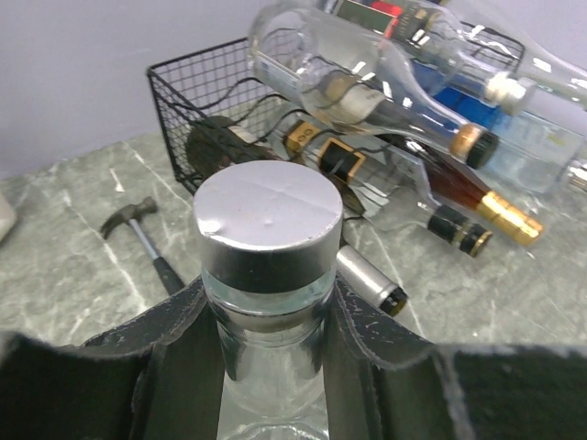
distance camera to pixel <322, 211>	0.087 m
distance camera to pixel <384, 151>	0.408 m
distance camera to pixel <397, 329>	0.084 m
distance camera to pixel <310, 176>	0.096 m
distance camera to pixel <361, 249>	0.425 m
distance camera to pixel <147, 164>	0.508 m
